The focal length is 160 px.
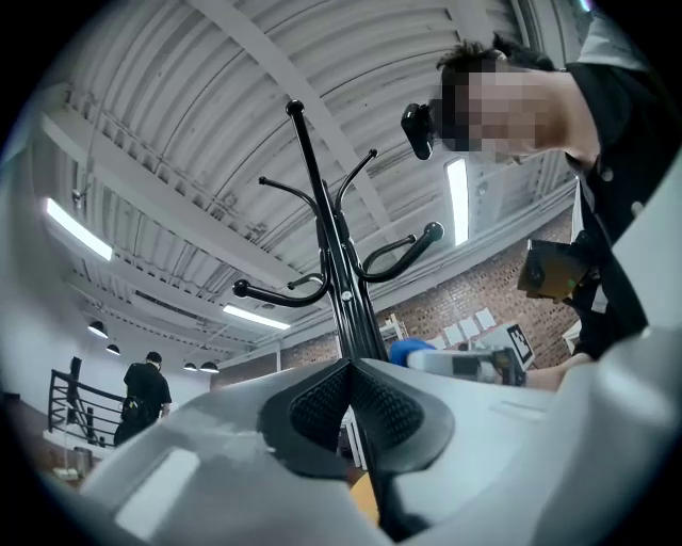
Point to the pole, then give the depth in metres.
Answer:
[339,268], 0.194 metres

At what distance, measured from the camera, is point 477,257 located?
2.23 m

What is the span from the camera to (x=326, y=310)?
2.91 m

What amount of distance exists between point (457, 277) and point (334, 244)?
280.6 cm

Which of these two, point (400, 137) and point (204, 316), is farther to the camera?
point (204, 316)

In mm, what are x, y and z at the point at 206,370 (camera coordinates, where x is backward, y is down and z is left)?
(-2784, 2149, 3269)

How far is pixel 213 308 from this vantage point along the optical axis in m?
2.56

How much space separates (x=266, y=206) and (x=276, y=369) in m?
3.48

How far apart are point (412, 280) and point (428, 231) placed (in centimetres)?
267.6

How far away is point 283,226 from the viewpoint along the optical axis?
1.77 metres

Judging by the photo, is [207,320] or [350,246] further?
[207,320]

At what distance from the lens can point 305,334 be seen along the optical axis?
11.133 feet

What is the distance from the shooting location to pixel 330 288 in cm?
20.1

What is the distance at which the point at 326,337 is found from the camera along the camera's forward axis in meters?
3.11

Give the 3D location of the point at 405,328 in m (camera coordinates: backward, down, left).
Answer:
(-2.420, 0.792, -0.946)

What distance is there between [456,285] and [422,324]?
84.1cm

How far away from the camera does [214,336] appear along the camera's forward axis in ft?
9.97

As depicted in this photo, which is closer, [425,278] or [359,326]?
[359,326]
